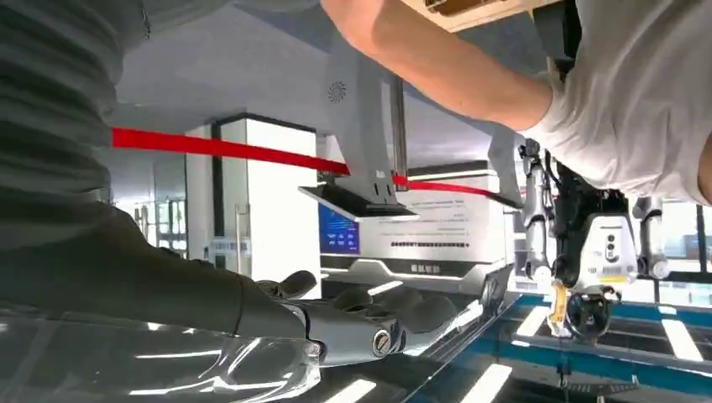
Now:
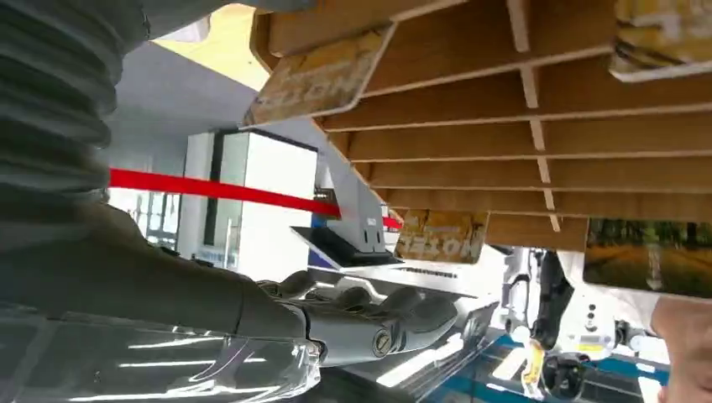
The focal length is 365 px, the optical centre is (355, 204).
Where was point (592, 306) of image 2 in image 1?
[611, 237]
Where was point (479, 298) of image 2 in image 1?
[493, 263]
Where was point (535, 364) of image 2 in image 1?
[559, 303]
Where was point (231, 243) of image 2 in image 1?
[241, 230]
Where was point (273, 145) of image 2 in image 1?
[270, 129]
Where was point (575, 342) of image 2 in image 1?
[597, 275]
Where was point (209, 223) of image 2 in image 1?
[217, 212]
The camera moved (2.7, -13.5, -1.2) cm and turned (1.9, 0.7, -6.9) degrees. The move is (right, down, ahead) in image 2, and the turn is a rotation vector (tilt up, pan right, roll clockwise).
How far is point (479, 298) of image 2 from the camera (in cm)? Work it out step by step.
Same point in image 1: (493, 263)
Lens distortion: small
Without the rotation = (493, 263) rotated by (-1.9, -0.7, 6.9) degrees = (480, 291)
Parallax in y = 291 - 298 = -7 px, too small to triangulate
Estimated depth: about 725.8 cm
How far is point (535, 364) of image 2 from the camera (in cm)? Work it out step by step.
Same point in image 1: (559, 303)
Lens distortion: small
Without the rotation = (559, 303) rotated by (-1.9, -0.7, 6.9) degrees = (541, 339)
Parallax in y = 339 - 364 = -25 px
Pixels from centre = 339 - 204 = 135 px
Depth = (focal length * move down - pixels from centre * move ahead) / parallax = (365 * (-13.5) - 135 * (-1.2)) / (-25) = (-4927.5 - (-162)) / (-25) = -4765.5 / (-25) = 190.6 cm
